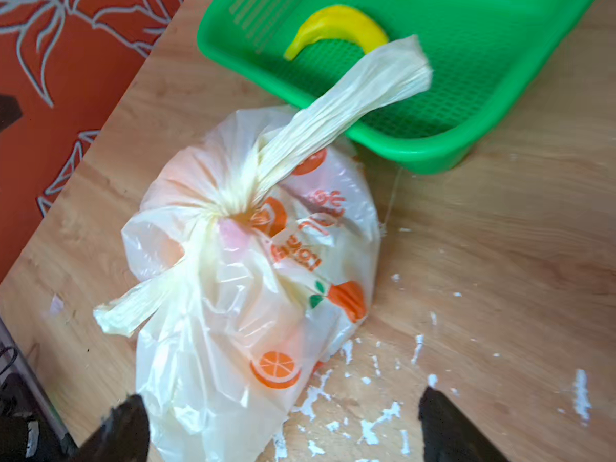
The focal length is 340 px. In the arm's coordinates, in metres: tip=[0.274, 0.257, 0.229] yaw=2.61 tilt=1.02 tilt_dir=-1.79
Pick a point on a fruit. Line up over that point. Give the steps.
Fruit: pixel (339, 21)
Spot straight below the gripper: (406, 403)
Error right in the image ≈ -0.010 m
Error up in the image ≈ 0.382 m
Image right, in the arm's axes = (cos(yaw), sin(yaw)) = (cos(2.61), sin(2.61)) = (-0.862, 0.507)
Image up, in the arm's axes = (-sin(yaw), cos(yaw)) = (-0.507, -0.862)
Move = error right × image right + error up × image up = -0.010 × (-0.862, 0.507) + 0.382 × (-0.507, -0.862) = (-0.185, -0.334) m
Target = tip + move = (0.274, 0.257) + (-0.185, -0.334) = (0.089, -0.077) m
Length of the move = √((-0.185)² + (-0.334)²) = 0.382 m
Lined up to begin with (within 0.02 m)? 0.382 ≥ 0.02, so no
